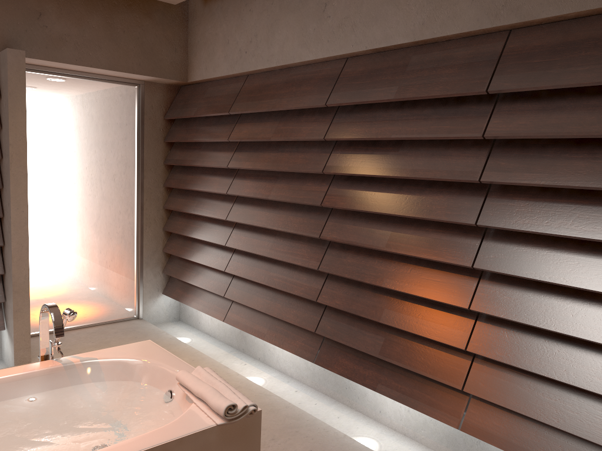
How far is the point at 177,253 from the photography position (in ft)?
14.2

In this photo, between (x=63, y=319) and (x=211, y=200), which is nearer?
(x=63, y=319)

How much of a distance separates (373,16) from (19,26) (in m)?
2.31

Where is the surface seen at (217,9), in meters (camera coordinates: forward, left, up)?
(3.86, 0.62, 1.60)

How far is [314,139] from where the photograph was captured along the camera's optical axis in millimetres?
3022

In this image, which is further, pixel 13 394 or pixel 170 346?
pixel 170 346

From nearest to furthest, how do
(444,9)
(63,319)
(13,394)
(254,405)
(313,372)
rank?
(254,405)
(13,394)
(63,319)
(444,9)
(313,372)

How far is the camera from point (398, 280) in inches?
104

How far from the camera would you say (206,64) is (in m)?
4.00

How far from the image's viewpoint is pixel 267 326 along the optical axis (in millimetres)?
3509

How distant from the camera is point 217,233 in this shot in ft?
12.8

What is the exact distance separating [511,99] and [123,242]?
3.24 metres

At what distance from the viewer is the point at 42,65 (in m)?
3.72

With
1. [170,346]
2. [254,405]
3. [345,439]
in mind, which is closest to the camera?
[254,405]

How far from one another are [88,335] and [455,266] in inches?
114

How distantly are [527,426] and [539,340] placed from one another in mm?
383

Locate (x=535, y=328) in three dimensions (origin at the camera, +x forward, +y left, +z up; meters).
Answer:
(2.18, -0.98, -0.43)

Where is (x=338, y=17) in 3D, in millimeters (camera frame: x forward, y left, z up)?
(2940, -211, 1172)

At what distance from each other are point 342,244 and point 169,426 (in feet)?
5.13

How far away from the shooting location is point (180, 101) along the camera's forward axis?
4327 millimetres

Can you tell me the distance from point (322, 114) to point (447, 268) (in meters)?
1.19

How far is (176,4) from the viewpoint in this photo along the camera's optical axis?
13.4 feet

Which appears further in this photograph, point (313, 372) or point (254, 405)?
point (313, 372)
